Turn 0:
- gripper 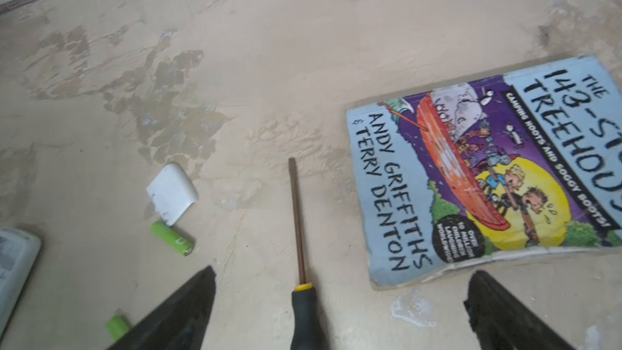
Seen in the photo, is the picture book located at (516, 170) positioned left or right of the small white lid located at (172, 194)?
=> Right.
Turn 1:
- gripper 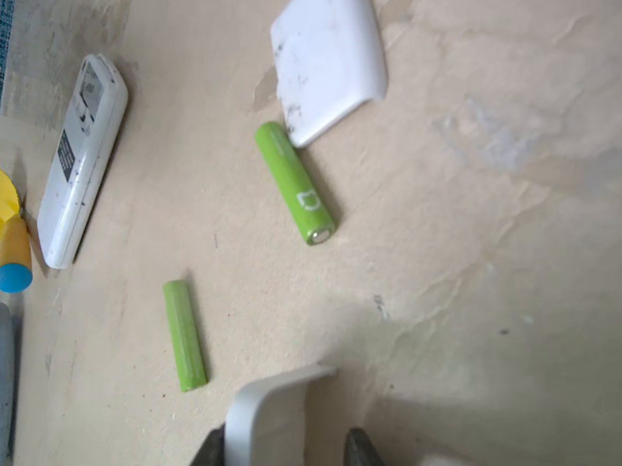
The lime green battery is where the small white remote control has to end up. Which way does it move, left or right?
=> Right.
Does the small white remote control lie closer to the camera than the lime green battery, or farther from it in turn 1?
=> Farther.
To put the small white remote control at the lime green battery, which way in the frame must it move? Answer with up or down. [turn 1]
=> Down.
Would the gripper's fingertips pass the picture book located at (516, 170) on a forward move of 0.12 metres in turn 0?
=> Yes.
